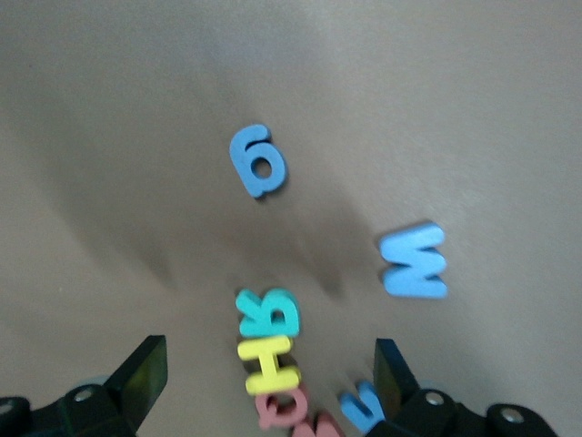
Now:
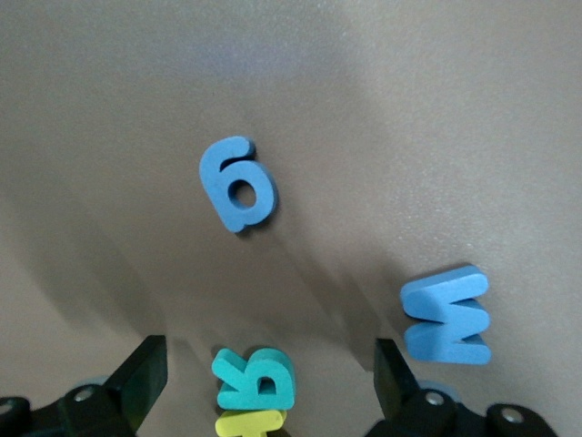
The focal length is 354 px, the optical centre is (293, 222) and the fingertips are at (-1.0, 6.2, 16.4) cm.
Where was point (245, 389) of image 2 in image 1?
[261, 320]
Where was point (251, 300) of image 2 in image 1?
[265, 250]
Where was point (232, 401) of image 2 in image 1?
[250, 330]
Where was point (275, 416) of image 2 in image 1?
[284, 341]
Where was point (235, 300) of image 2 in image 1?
[253, 250]
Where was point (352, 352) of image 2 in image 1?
[342, 290]
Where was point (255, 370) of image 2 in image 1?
[269, 305]
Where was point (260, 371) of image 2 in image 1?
[273, 306]
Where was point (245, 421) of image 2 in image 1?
[261, 345]
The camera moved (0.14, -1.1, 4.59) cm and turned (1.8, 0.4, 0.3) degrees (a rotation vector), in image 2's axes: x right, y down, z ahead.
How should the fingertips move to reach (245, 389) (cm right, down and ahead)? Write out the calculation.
In image 1: (261, 320)
Lens distortion: small
With the camera's turn undone = (261, 320) rotated by (-1.8, -0.4, -0.3) degrees = (259, 332)
Parallax in y = 332 - 389 = -57 px
Pixels from centre = 332 - 222 = 110 px
Depth = (focal length * move down - pixels from centre * move ahead) / parallax = (354 * (-1.1) - 110 * 4.59) / (-57) = (-389.4 - 504.9) / (-57) = -894.3 / (-57) = 15.7 cm
Right of the camera = (x - centre x) * depth / focal length = (245 - 293) * 15.7 / 354 = -2.1 cm
Down from the camera = (y - centre y) * depth / focal length = (389 - 222) * 15.7 / 354 = 7.4 cm
Offset = (right, down, depth) - fingertips = (-2.1, 7.4, 15.7) - (-1.0, 6.2, 16.4) = (-1.1, 1.2, -0.7) cm
If I closed now, would that point be between the fingertips? maybe
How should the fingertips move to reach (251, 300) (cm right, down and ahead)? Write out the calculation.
In image 1: (265, 250)
Lens distortion: small
With the camera's turn undone = (265, 250) rotated by (-1.8, -0.4, -0.3) degrees = (263, 261)
Parallax in y = 261 - 300 = -39 px
Pixels from centre = 261 - 222 = 39 px
Depth = (focal length * move down - pixels from centre * move ahead) / parallax = (354 * (-1.1) - 39 * 4.59) / (-39) = (-389.4 - 179.01) / (-39) = -568.41 / (-39) = 14.6 cm
Right of the camera = (x - centre x) * depth / focal length = (251 - 293) * 14.6 / 354 = -1.7 cm
Down from the camera = (y - centre y) * depth / focal length = (300 - 222) * 14.6 / 354 = 3.2 cm
Offset = (right, down, depth) - fingertips = (-1.7, 3.2, 14.6) - (-1.0, 6.2, 16.4) = (-0.7, -3.0, -1.8) cm
If I closed now, would that point be between the fingertips? no
